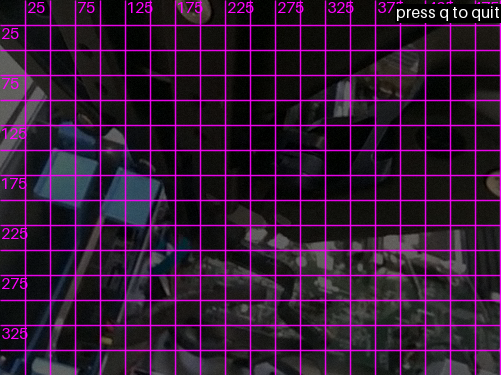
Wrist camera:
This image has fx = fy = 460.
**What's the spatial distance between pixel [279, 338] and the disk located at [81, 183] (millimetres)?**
About 204mm.

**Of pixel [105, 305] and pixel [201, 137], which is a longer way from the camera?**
Pixel [105, 305].

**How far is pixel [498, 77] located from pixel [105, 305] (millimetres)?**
About 163mm.

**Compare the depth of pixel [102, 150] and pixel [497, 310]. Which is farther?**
Pixel [497, 310].

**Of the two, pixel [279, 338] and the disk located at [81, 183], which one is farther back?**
Pixel [279, 338].

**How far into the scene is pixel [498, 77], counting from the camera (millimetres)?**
About 70mm.

